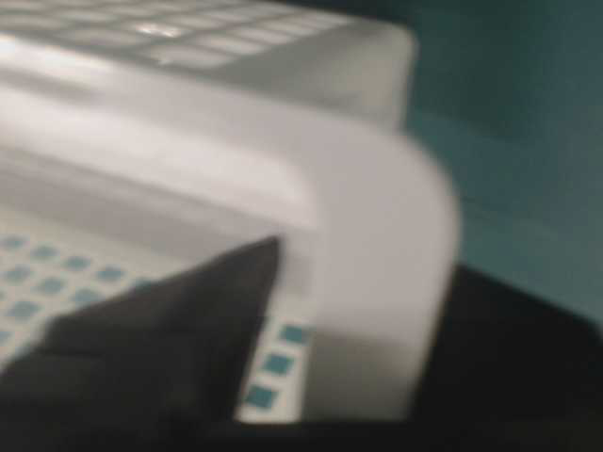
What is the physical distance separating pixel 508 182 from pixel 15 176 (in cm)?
19.1

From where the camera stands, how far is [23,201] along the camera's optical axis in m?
0.26

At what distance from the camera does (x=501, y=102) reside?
182 millimetres

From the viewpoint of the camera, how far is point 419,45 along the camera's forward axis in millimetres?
182

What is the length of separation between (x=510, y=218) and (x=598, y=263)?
31 mm

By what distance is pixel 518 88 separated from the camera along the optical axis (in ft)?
0.58

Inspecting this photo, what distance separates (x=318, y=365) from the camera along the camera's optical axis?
3.66 inches

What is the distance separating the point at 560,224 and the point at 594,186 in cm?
1.6

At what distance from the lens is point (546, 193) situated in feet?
0.63

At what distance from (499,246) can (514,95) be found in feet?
0.17

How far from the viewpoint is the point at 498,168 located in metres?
0.19

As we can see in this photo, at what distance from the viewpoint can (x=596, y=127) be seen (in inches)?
6.93

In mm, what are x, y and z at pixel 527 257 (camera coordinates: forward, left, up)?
(204, -76, -8)

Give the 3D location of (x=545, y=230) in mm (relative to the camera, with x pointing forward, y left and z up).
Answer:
(197, -80, 1)

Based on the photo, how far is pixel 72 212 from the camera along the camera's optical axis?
9.82 inches

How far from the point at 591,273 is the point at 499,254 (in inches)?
1.13

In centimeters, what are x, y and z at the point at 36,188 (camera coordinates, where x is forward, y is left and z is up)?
(25.0, 10.7, 1.9)

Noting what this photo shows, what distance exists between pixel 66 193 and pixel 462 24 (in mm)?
163
